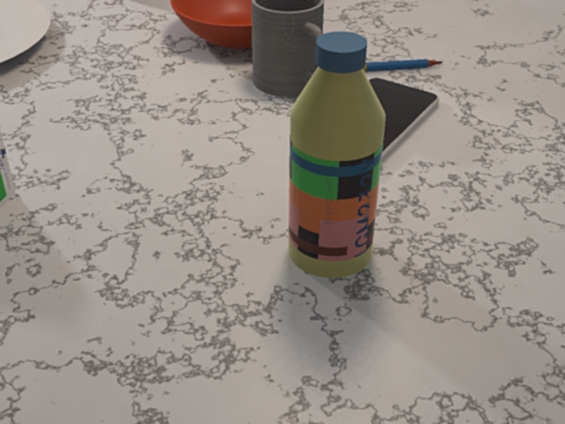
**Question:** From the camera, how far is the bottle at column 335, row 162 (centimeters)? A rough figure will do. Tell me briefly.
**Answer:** Its depth is about 46 centimeters.

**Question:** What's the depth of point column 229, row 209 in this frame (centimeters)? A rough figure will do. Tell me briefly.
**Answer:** It's 58 centimeters away.

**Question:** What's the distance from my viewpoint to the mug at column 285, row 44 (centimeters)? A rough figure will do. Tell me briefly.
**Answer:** Roughly 69 centimeters from the viewpoint.

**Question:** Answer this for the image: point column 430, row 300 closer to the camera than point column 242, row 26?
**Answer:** Yes

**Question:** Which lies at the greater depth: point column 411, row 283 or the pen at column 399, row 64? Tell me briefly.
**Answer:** The pen at column 399, row 64 is further away.

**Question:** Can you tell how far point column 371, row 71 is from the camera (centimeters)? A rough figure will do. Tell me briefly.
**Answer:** About 76 centimeters.

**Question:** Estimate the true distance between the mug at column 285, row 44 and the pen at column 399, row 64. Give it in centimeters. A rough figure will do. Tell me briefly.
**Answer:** Estimated: 14 centimeters.

